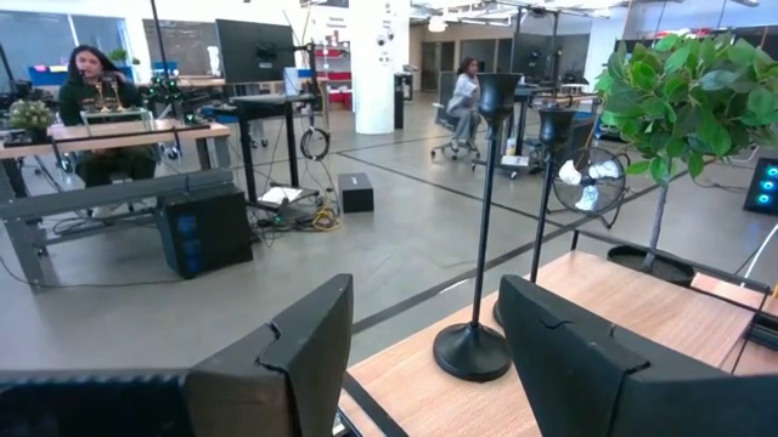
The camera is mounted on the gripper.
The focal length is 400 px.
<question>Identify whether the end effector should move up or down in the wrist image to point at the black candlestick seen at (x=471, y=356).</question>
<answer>Down.</answer>
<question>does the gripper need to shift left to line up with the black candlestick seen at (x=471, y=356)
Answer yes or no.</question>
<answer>No.</answer>
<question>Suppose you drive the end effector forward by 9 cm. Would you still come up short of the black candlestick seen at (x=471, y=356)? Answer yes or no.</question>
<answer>Yes.</answer>
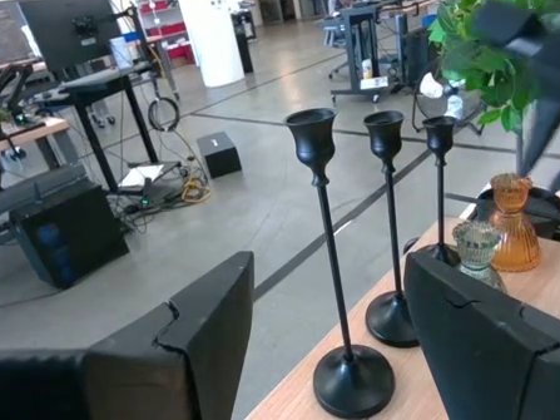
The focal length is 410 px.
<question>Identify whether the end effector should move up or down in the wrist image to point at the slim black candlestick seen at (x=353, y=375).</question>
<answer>Down.</answer>
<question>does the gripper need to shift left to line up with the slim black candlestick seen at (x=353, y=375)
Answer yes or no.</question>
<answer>No.</answer>
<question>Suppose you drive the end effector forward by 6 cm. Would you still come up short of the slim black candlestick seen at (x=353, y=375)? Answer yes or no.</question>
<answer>Yes.</answer>
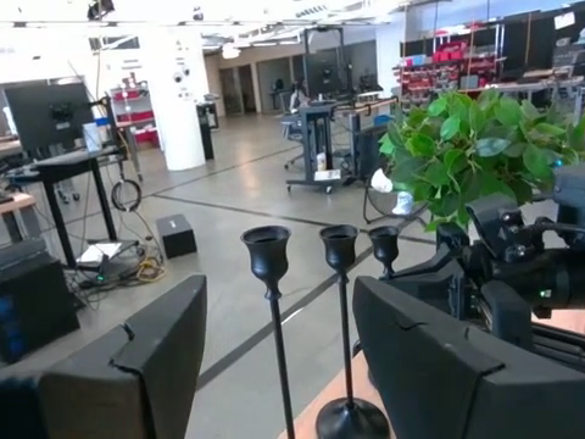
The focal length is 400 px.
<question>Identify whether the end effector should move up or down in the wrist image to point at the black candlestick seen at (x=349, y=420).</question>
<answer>Down.</answer>
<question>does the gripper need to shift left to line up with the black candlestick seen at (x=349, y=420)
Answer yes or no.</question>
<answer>No.</answer>
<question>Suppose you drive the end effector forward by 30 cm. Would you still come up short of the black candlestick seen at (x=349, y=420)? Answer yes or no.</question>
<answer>No.</answer>
